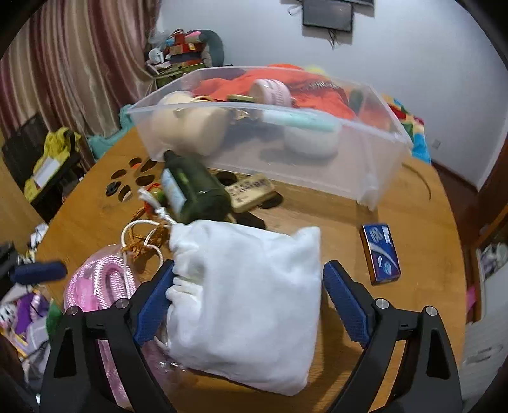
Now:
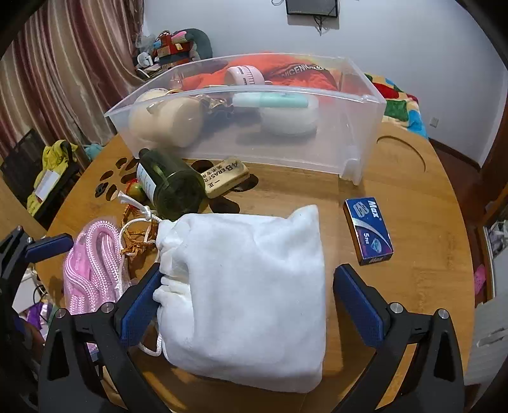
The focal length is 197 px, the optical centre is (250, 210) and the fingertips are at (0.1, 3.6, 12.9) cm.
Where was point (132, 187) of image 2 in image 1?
[152, 192]
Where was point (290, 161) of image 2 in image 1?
[312, 183]
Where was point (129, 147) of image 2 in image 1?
[146, 148]
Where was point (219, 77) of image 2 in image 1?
[239, 86]
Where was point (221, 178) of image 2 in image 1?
[249, 194]
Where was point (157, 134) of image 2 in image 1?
[181, 140]
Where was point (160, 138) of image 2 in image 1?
[184, 144]
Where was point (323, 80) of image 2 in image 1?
[338, 99]
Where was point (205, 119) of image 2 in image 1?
[228, 129]
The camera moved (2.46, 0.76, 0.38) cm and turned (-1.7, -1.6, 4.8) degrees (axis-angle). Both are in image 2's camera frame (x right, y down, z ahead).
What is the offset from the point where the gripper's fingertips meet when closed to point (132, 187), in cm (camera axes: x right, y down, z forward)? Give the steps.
Match in image 1: (152, 192)
Lens distortion: too large to triangulate
Depth by eye ≈ 15.4 cm
Right of the camera ≈ -10.7 cm
Down from the camera ≈ -2.1 cm
From the fingertips = (right, down, depth) - fingertips = (-10.7, -2.1, 15.4) - (0.1, 3.6, 12.9) = (-10.8, -5.7, 2.5) cm
Between the fingers? no
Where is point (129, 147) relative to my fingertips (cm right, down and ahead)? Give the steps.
Match in image 1: (146, 148)
Lens distortion: too large to triangulate
Depth by eye ≈ 19.6 cm
Right of the camera ≈ -14.6 cm
Down from the camera ≈ -7.6 cm
From the fingertips = (right, down, depth) - fingertips = (-14.6, -7.6, 19.6) - (0.1, 3.6, 12.9) = (-14.7, -11.2, 6.7) cm
Between the fingers? no
